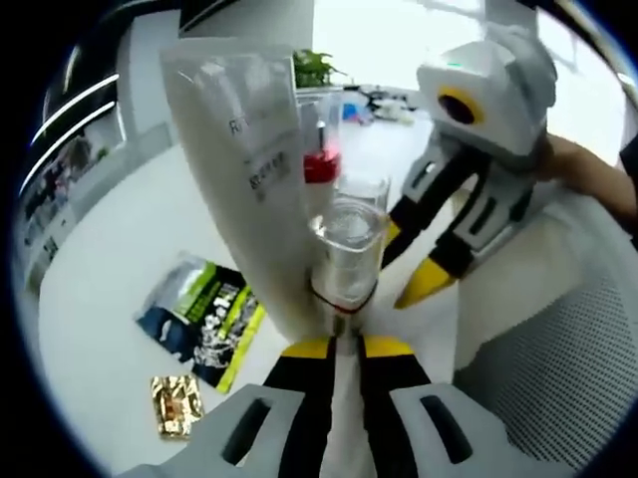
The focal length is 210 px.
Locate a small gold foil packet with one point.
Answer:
(176, 404)

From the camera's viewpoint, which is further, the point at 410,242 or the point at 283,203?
the point at 410,242

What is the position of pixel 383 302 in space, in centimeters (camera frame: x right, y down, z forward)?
(4.0, 5.2, 18.7)

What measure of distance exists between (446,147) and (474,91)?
68 millimetres

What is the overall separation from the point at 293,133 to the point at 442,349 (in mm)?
185

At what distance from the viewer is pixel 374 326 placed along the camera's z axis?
0.17 meters

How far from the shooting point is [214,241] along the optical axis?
0.786 feet

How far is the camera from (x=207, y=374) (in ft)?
0.41

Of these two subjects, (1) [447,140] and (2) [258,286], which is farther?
(1) [447,140]

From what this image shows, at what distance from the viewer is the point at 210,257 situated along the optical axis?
220mm

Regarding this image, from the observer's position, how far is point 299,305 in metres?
0.10

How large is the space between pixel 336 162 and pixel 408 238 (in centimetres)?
8.3

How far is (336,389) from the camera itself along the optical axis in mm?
130

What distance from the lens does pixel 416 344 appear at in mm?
156

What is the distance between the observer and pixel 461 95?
6.8cm

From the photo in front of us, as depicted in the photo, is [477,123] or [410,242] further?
[410,242]

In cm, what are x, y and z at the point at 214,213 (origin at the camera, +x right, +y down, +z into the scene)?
(-3.5, -0.9, 5.2)

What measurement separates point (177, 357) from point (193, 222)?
209 mm
